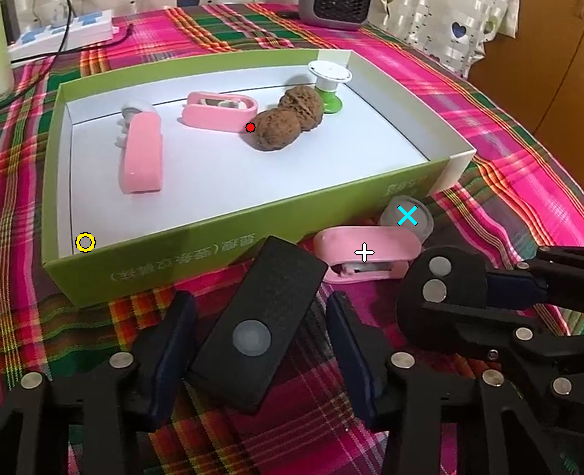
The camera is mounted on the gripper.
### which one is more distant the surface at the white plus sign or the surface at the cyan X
the surface at the cyan X

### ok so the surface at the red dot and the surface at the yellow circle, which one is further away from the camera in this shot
the surface at the red dot

